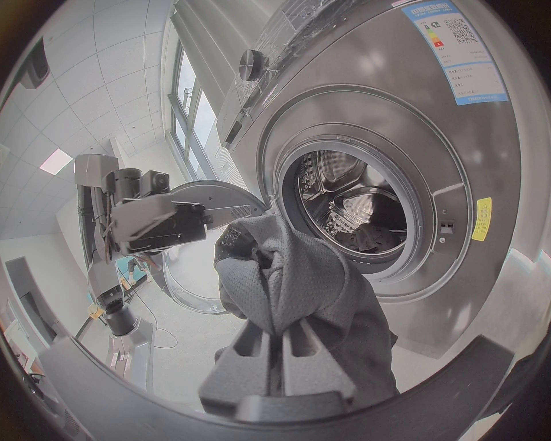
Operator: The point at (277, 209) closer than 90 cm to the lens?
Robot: yes
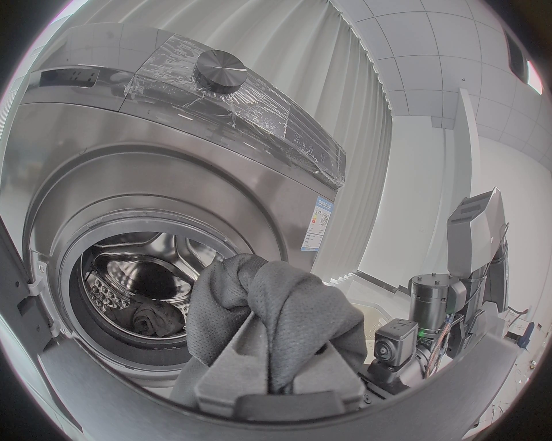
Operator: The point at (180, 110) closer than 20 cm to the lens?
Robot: yes
